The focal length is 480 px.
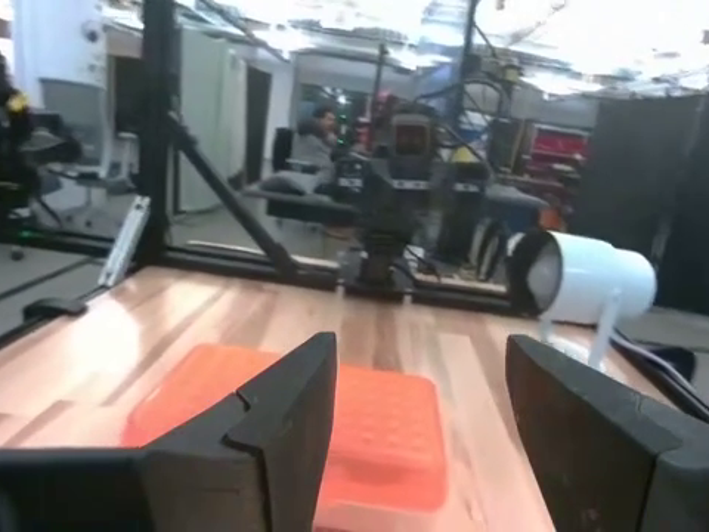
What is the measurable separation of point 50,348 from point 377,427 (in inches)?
14.28

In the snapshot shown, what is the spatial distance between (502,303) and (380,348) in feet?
0.909

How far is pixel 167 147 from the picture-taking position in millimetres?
733

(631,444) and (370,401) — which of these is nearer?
(631,444)

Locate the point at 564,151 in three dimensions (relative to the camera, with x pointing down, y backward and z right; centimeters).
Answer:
(-111.9, -459.9, 206.2)

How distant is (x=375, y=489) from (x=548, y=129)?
493.8 cm

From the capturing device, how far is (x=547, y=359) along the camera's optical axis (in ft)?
0.290

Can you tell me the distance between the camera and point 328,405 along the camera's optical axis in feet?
0.316

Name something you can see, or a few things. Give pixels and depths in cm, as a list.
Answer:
- box [383,432]: 31.5 cm

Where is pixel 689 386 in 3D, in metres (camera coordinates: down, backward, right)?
(0.146, -0.559, 0.407)

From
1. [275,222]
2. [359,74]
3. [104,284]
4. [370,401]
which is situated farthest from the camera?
[359,74]

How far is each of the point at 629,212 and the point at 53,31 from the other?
495.0cm

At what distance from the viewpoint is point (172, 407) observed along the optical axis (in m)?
0.318

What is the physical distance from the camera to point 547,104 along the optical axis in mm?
4580

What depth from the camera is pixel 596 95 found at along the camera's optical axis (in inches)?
174.77

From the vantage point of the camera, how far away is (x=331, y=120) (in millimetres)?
4645

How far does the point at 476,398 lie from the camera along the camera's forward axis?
0.504 metres
